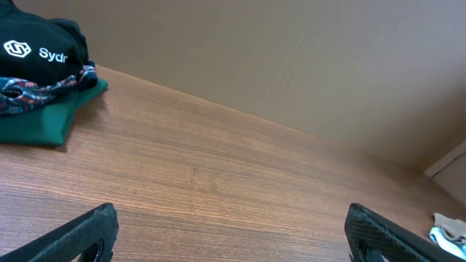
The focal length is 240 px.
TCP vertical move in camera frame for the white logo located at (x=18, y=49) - Up.
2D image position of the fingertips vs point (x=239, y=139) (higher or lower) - Lower.
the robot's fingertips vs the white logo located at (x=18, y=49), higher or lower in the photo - Lower.
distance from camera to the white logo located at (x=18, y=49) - 27 centimeters.
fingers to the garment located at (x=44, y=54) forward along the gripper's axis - 23 centimeters.
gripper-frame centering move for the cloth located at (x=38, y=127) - 24 centimeters to the left; 5 centimeters down.
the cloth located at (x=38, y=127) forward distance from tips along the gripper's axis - 19 centimeters.
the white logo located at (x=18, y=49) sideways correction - 25 centimeters to the left.
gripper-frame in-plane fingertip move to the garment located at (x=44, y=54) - 24 centimeters to the left; 3 centimeters up.
